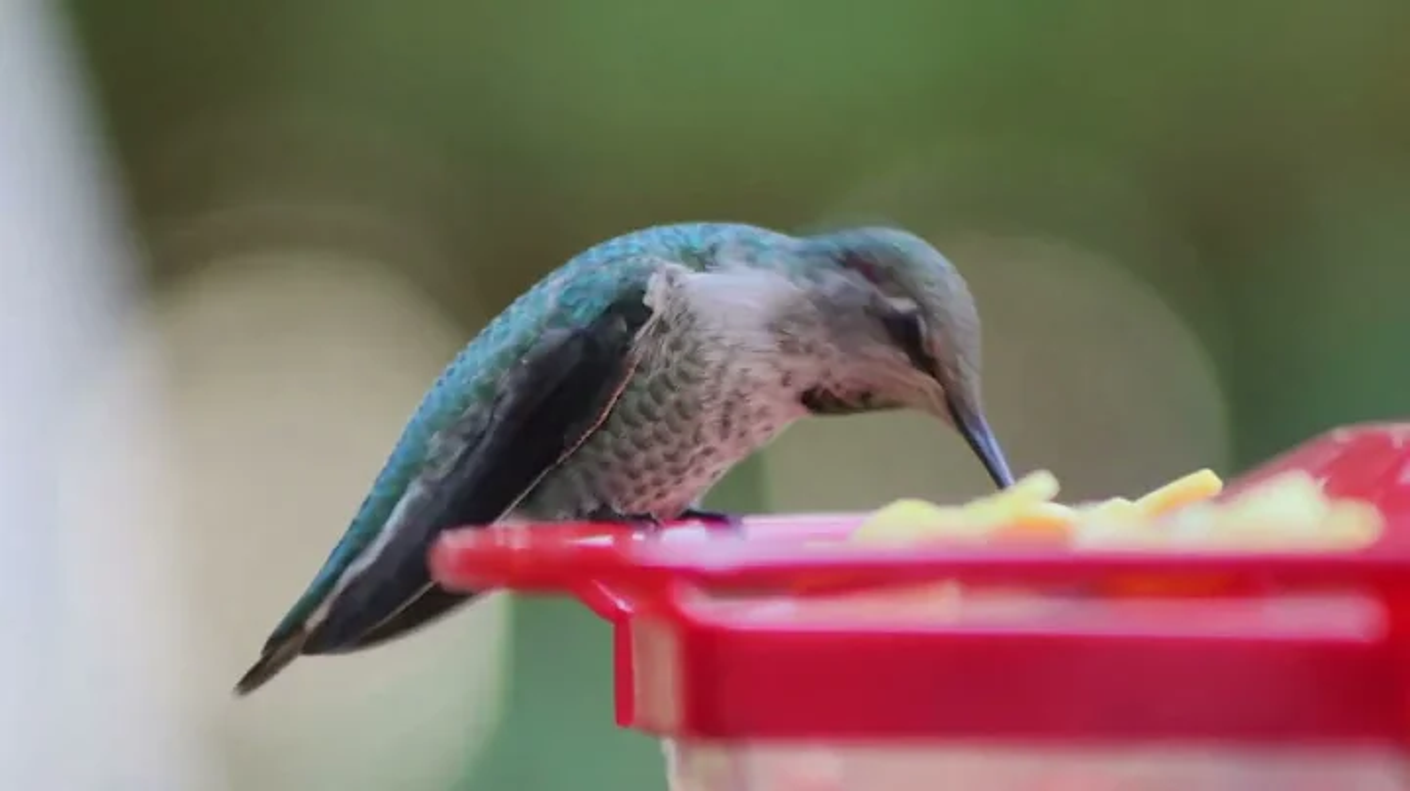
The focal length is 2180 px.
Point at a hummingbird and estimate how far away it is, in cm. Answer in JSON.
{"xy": [641, 400], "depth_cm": 21.0}
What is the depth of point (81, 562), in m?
0.285
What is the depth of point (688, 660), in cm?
13.7
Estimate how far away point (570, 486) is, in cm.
21.1
